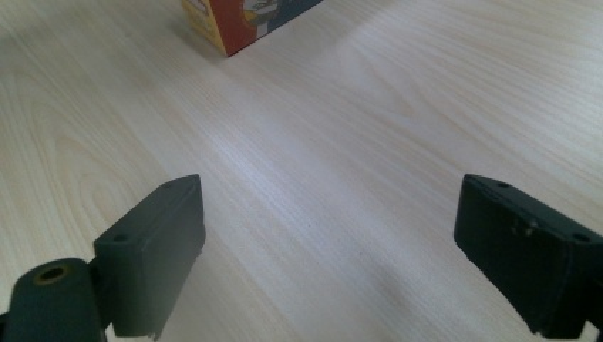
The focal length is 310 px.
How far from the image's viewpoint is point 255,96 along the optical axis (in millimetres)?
200

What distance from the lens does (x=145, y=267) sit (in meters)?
0.064

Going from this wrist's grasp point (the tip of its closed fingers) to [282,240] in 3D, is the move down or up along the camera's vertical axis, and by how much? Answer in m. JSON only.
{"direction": "down", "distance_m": 0.028}

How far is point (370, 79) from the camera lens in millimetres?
203

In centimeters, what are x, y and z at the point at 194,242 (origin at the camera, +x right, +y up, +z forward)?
(-3.2, -2.1, 9.1)

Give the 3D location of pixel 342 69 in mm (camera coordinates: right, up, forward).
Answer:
(28, 68, 208)

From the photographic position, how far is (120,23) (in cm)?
24.4

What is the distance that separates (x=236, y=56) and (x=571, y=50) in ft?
0.746

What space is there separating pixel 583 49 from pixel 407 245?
19.1 centimetres

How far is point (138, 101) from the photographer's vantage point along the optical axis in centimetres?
20.2

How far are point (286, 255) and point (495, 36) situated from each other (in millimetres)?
210

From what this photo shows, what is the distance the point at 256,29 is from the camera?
0.725ft

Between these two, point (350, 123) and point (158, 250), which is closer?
point (158, 250)

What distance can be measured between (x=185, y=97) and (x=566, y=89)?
241 mm

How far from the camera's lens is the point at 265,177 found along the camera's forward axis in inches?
6.72

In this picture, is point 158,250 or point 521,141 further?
point 521,141

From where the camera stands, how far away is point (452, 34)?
220 millimetres

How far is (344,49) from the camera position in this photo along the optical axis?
0.714 ft

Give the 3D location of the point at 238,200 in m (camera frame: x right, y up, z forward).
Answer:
(-0.033, -0.016, 0.165)

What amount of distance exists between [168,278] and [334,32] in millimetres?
207

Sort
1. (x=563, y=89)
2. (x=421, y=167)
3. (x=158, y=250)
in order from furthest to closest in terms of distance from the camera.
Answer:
(x=563, y=89) > (x=421, y=167) > (x=158, y=250)

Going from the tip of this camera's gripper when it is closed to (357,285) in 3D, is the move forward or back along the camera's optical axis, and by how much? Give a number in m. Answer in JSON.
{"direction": "forward", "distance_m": 0.029}

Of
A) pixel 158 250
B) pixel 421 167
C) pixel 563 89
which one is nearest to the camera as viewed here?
pixel 158 250

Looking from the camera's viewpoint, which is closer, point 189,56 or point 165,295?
point 165,295

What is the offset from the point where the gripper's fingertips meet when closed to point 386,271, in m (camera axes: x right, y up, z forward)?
(0.031, -0.040, 0.031)

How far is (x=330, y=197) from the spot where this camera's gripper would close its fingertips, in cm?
5.2

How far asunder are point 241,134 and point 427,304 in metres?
0.132
